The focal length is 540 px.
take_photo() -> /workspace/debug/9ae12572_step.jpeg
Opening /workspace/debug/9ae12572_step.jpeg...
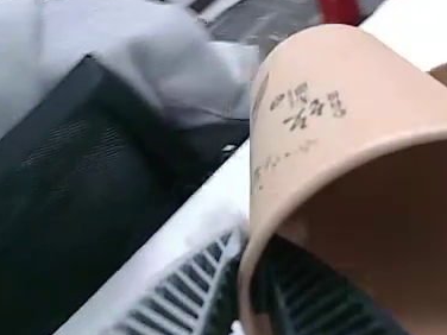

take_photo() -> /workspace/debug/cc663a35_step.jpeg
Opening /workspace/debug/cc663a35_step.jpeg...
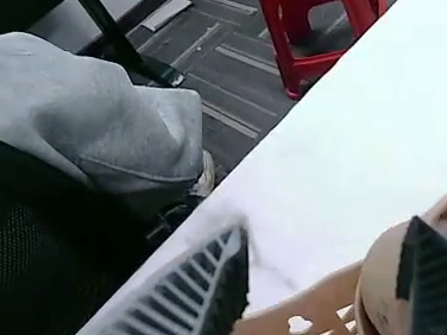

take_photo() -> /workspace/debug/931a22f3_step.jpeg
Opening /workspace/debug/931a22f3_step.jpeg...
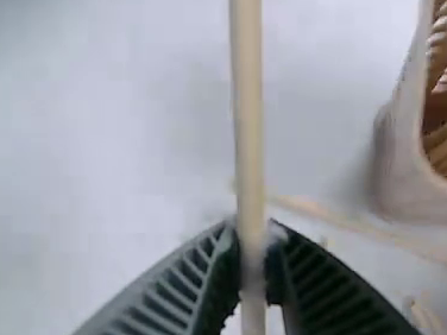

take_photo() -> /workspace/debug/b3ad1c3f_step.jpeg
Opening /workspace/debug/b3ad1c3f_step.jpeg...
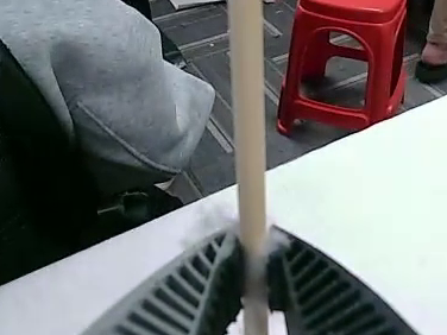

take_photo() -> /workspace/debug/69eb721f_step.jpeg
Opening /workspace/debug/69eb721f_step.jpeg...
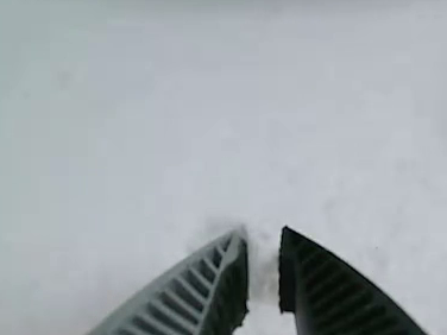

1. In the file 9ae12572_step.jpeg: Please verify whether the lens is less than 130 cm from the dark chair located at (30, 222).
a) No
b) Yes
b)
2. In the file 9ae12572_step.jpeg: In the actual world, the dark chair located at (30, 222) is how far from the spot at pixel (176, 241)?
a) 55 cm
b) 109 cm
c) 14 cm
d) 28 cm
c)
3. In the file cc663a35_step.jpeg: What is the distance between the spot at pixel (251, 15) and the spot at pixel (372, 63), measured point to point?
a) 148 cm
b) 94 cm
a)
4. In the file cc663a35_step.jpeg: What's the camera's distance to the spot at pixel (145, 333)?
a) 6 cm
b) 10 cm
b)
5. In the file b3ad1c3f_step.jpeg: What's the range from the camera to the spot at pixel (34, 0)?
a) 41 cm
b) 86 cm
a)
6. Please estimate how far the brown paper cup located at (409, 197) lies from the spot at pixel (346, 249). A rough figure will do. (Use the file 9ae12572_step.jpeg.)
3 cm.
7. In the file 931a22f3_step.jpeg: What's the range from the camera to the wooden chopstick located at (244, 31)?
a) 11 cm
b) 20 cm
a)
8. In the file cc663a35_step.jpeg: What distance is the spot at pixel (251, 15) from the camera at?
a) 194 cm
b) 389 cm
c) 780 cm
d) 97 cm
a)
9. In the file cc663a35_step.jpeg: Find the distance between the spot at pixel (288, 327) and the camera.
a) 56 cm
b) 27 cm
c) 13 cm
b)
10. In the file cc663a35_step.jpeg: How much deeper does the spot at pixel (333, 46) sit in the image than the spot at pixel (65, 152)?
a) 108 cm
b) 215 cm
a)
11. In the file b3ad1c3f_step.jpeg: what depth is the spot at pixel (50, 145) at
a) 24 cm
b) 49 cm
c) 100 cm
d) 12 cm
b)
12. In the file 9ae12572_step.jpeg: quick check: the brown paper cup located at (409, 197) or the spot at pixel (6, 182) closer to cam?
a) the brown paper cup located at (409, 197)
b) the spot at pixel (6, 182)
a)
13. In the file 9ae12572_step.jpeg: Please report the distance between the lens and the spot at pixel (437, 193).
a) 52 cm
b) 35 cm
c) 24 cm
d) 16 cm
d)
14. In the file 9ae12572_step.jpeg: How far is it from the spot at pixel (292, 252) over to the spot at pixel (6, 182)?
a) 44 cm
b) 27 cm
a)
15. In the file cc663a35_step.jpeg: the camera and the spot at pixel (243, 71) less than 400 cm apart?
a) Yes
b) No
a)
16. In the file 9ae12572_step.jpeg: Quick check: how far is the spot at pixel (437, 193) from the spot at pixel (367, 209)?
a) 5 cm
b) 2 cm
b)
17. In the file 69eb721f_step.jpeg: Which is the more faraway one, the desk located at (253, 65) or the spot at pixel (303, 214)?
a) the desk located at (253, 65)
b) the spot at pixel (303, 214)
a)
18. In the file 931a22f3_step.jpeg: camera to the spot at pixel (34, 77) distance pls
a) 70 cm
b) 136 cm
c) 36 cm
c)
